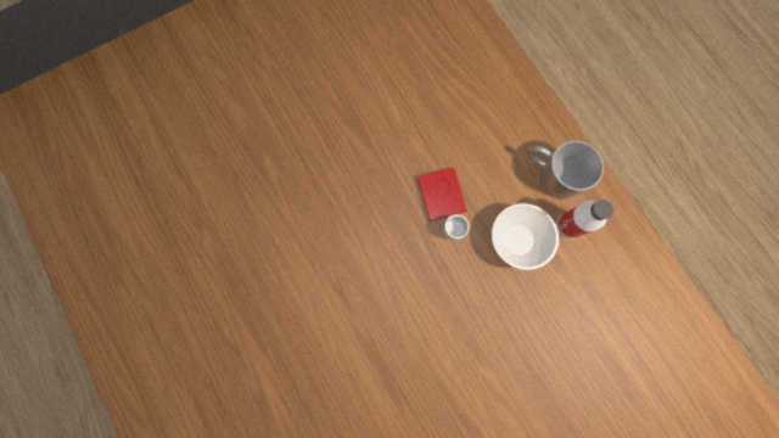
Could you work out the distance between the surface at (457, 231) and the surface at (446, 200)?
Roughly 60 mm
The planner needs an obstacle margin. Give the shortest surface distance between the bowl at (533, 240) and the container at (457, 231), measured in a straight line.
Roughly 39 mm
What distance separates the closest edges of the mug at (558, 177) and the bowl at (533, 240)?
Roughly 45 mm
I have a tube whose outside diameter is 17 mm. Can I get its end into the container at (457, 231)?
Yes
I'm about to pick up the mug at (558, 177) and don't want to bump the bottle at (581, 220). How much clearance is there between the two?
Roughly 22 mm
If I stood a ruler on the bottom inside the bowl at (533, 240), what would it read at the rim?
Roughly 39 mm
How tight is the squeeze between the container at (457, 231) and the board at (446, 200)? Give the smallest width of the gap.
Roughly 8 mm
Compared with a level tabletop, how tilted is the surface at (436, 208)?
Roughly 0 degrees
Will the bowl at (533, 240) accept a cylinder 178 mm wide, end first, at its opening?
No
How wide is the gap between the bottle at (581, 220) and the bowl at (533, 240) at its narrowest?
Roughly 17 mm
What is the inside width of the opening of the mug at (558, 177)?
Roughly 82 mm
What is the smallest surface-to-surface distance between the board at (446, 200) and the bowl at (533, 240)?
Roughly 57 mm
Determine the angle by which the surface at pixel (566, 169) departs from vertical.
Roughly 89 degrees
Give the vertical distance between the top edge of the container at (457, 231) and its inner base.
Roughly 30 mm
